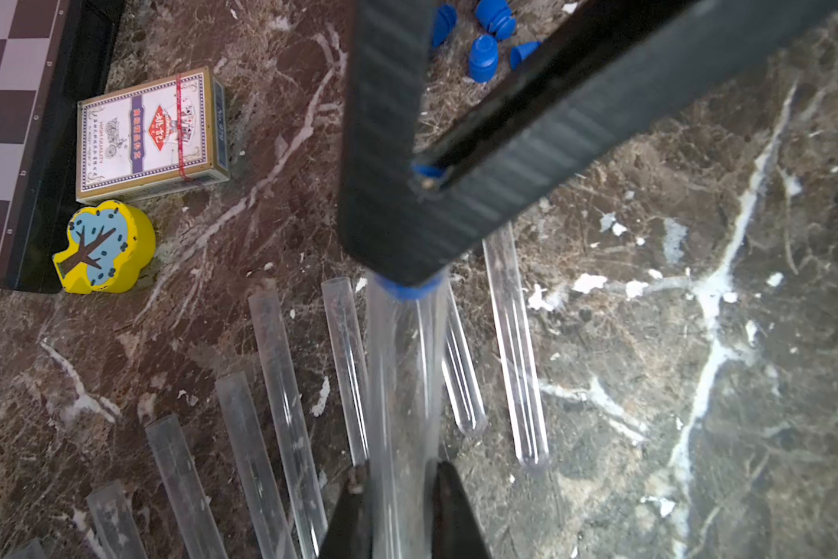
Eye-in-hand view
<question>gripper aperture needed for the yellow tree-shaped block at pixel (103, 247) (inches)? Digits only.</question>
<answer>2.0</answer>
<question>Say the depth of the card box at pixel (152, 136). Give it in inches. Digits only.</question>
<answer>9.0</answer>
